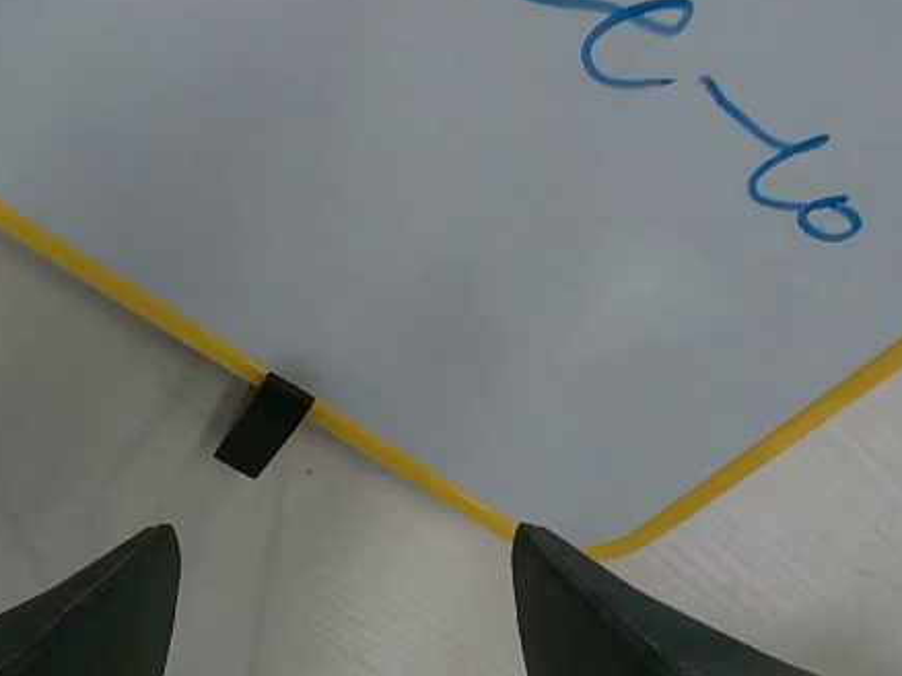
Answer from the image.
So how far away from us is the whiteboard at <528, 209> in this picture? Use millimeters. No need to be exact.

around 161 mm

Which way to the whiteboard at <528, 209> from the tool tip, left or right?

right

